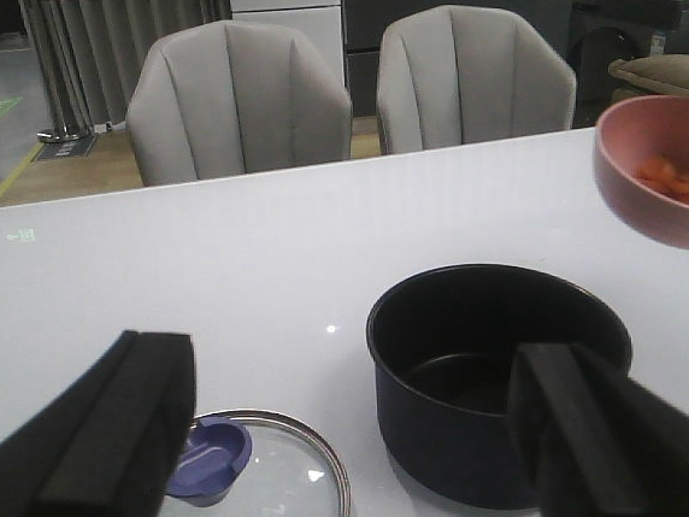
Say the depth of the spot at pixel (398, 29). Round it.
About 1.36 m

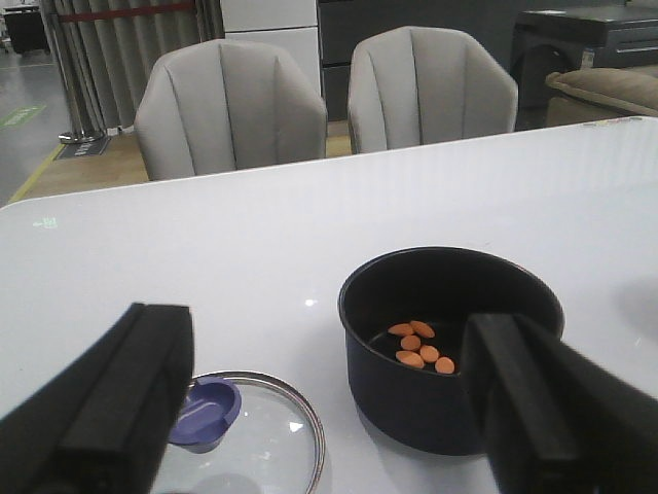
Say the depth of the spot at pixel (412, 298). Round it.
About 0.49 m

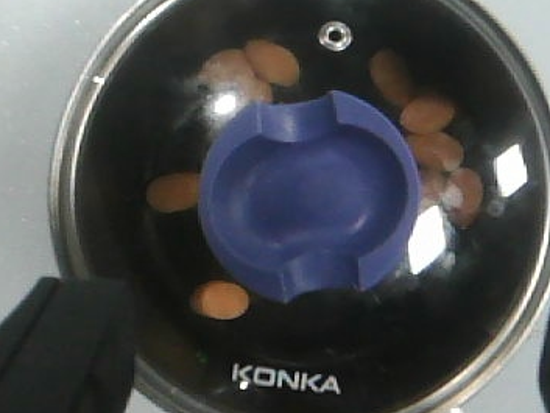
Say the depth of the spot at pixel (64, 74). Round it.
About 0.35 m

